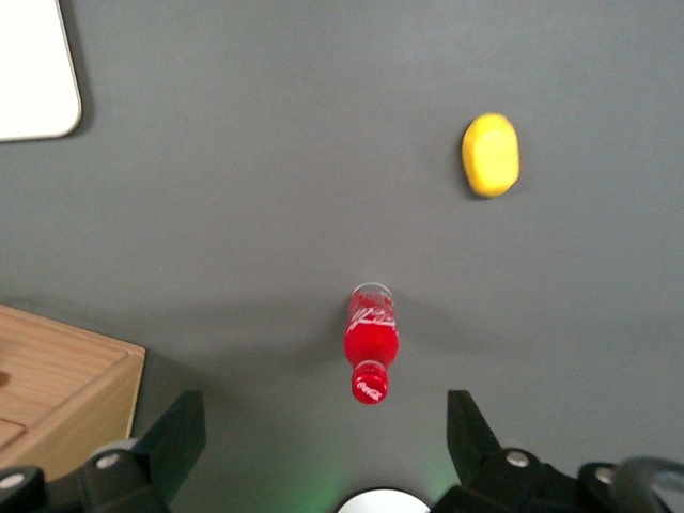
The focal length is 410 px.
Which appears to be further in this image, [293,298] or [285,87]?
[293,298]

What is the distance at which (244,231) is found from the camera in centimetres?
47.6

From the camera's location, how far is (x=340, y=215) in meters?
0.468

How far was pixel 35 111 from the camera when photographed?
1.484 feet

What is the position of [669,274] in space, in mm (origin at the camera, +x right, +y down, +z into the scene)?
(372, 20, 470)

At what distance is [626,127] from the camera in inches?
17.11

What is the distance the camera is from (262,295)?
0.494 m

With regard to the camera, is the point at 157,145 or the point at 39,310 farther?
the point at 39,310

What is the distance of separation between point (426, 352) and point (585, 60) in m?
0.362

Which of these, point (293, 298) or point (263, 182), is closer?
point (263, 182)

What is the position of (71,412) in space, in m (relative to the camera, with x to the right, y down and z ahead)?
(-0.261, 0.147, 0.386)

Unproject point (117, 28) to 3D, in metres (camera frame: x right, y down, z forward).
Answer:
(-0.243, -0.242, 0.430)

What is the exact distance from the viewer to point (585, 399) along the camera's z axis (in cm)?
51.1

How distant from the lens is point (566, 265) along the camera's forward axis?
47.1 centimetres

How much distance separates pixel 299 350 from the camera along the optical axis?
1.669ft

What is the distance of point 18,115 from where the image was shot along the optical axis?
0.454 metres

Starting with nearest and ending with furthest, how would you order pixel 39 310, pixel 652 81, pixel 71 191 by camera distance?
pixel 652 81, pixel 71 191, pixel 39 310

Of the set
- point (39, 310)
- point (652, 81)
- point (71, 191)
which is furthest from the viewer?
point (39, 310)

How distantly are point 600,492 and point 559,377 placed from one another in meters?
0.475

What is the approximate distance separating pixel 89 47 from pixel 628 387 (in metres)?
0.738

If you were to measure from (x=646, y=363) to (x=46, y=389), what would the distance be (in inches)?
26.32

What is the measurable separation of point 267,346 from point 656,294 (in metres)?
0.466

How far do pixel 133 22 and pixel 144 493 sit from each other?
49.2 cm
